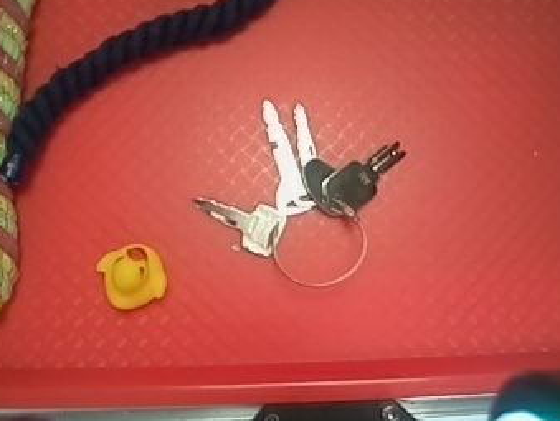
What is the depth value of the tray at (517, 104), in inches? 11.8 inches.
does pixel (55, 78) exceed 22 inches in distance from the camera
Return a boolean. False
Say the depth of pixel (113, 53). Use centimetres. 28.9 centimetres.
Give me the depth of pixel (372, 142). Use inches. 11.6 inches.
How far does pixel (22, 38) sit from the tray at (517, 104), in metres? 0.269 metres.
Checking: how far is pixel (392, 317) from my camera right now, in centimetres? 28.1 centimetres.
